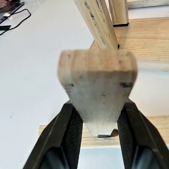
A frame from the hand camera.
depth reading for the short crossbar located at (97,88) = 51 mm.
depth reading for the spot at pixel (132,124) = 55 mm.
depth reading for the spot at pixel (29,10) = 608 mm.
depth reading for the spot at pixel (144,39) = 214 mm.
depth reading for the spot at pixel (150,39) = 208 mm.
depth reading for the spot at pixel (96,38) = 190 mm.
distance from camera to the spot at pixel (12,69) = 334 mm.
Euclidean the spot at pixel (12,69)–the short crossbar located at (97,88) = 356 mm.
